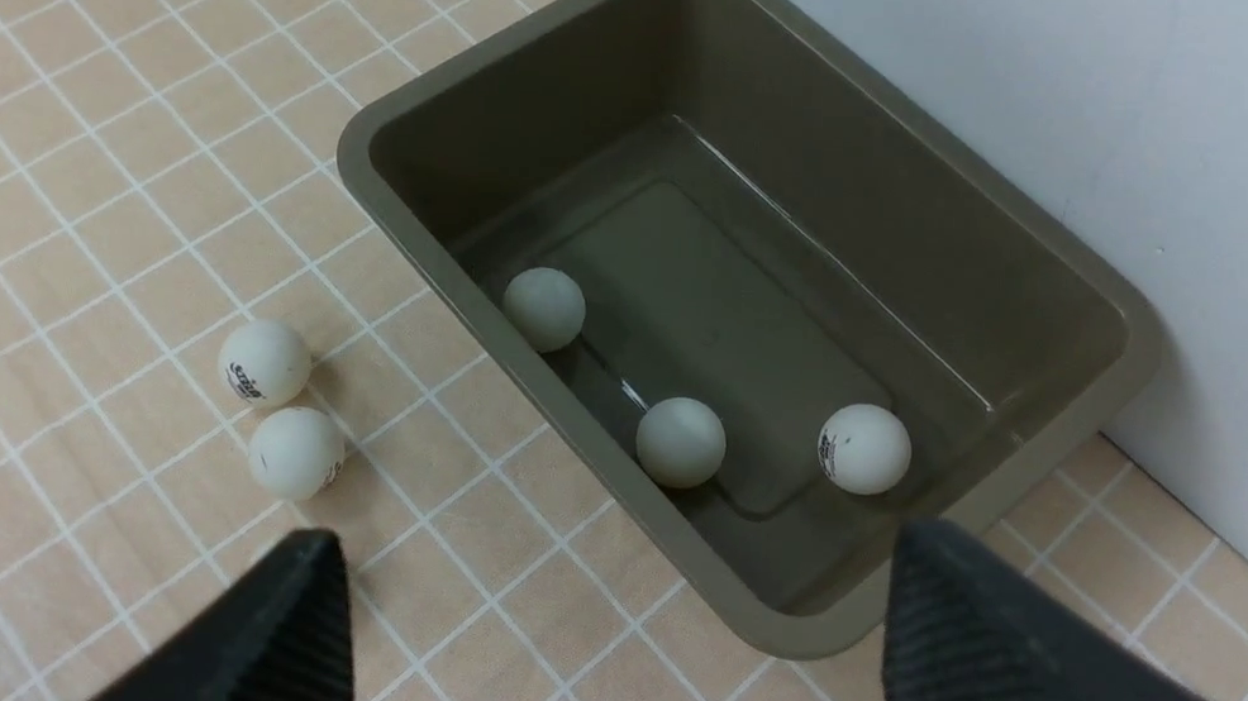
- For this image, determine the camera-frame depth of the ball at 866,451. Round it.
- 19 in.
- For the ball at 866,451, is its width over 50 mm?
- No.
